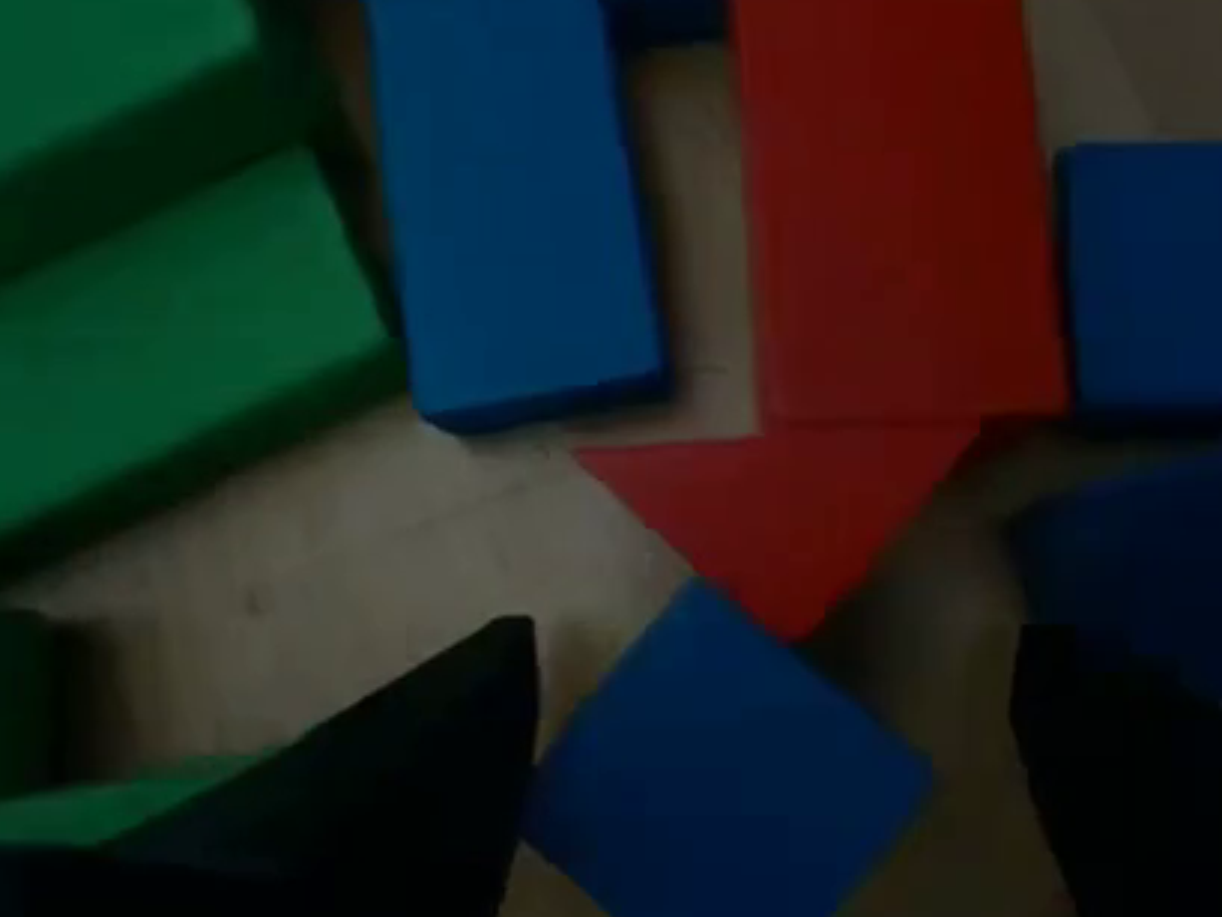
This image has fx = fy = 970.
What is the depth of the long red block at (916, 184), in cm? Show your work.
Actual span ≈ 2.9 cm
Edges: (751, 198), (1043, 174)
Span in the image = √((1043 − 751)² + (198 − 174)²) = 293 px
Distance = focal length × actual span / span in the image = 970 × 2.9 / 293 = 9.6 cm
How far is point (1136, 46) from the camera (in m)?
0.125
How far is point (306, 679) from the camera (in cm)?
12.3
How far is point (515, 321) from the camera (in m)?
0.112
